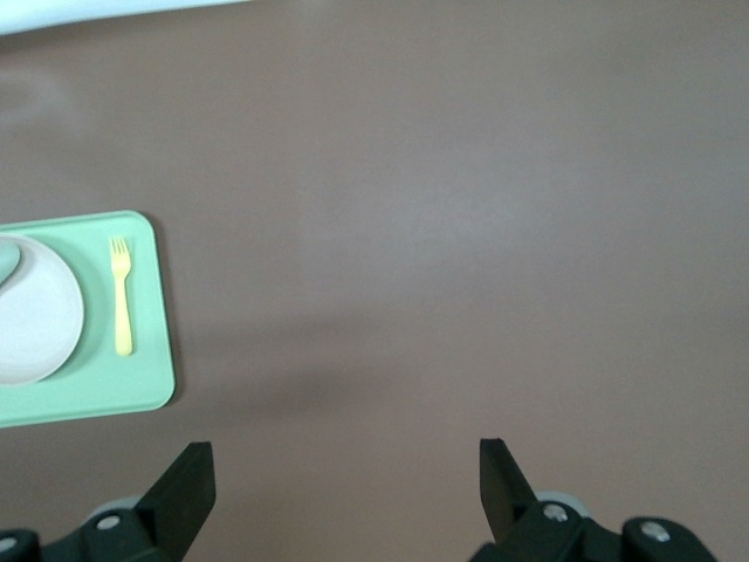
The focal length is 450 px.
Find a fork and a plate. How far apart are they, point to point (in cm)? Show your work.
Fork: pixel (122, 294), depth ~ 59.9 cm
Plate: pixel (35, 312), depth ~ 59.8 cm
Difference in the image plane ~ 11.8 cm
Depth difference = 59.9 - 59.8 = 0.1 cm
Straight-line distance = sqrt(difference in the image plane**2 + depth difference**2) = sqrt(11.8**2 + 0.1**2) = 11.8 cm
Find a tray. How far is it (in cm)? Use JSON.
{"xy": [146, 386], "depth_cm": 60.6}
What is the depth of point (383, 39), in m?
0.590
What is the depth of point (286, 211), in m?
0.600
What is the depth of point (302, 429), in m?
0.613
